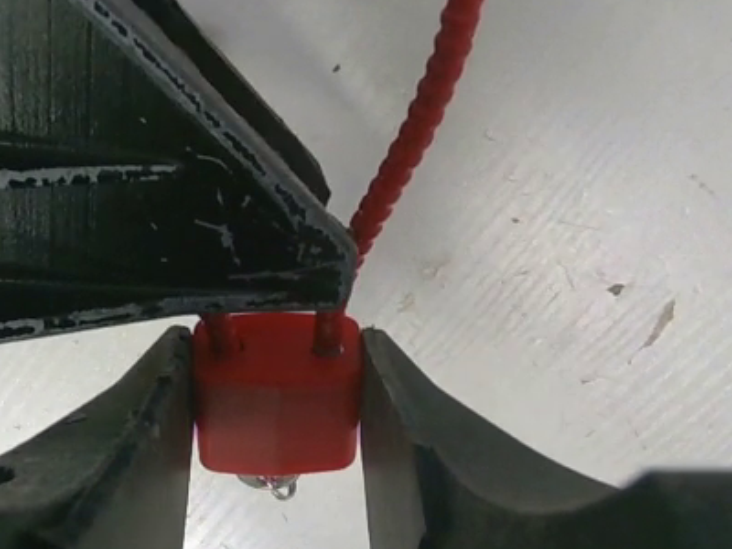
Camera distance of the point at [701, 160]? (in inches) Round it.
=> 8 in
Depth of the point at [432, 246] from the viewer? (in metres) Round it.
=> 0.22 m
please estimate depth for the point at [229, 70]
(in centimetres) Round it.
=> 13 cm
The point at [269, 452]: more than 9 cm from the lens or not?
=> yes
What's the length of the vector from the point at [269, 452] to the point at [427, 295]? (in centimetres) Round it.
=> 9 cm
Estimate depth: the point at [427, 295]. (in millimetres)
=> 219 mm
